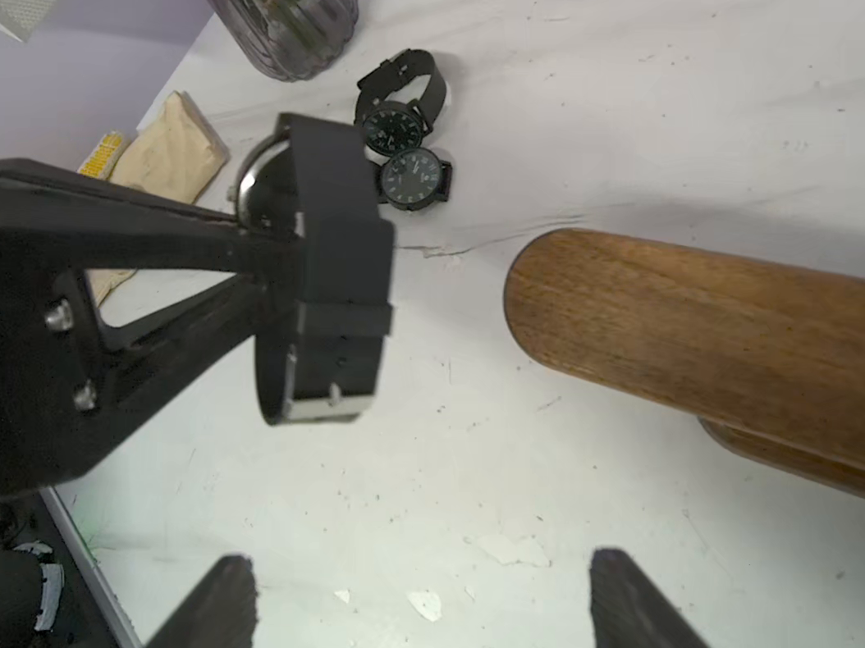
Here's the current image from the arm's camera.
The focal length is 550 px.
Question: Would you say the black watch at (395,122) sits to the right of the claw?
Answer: no

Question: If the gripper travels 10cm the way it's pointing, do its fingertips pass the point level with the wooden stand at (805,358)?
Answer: yes

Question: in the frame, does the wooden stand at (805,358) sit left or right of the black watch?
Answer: right

